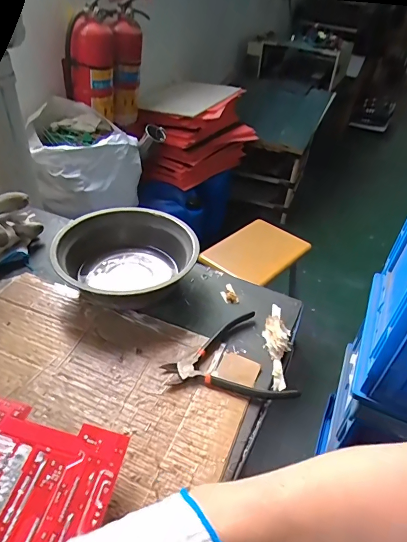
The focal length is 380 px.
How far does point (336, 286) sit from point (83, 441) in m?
1.492

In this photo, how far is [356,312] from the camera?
1608 mm

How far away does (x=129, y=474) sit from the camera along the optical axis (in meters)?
0.349

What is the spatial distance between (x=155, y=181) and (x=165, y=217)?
3.382 feet

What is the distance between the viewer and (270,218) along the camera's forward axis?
2.202 metres

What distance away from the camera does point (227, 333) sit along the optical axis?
48.5 cm

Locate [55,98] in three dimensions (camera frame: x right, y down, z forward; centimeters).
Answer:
(-43.0, -50.4, 111.3)

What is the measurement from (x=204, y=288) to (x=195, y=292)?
0.62 inches

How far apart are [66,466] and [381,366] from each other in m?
0.480

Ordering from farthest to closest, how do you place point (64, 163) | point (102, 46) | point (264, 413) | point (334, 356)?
point (334, 356), point (102, 46), point (64, 163), point (264, 413)

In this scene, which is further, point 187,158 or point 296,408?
point 187,158

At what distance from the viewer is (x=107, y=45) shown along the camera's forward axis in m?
1.105

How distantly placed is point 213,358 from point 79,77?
982 mm

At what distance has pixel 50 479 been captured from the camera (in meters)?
0.302

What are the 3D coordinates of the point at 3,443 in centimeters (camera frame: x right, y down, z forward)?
(-16.3, 14.0, 31.1)

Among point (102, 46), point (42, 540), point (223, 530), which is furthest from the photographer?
point (102, 46)

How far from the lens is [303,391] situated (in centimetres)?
131.1

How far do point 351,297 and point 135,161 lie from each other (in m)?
1.086

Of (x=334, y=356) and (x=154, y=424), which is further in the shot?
(x=334, y=356)

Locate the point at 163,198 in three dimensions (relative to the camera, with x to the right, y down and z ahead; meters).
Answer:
(-0.163, -0.295, 1.561)

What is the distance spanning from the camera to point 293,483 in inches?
10.38

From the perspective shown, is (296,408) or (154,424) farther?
(296,408)

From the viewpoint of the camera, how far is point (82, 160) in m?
0.967
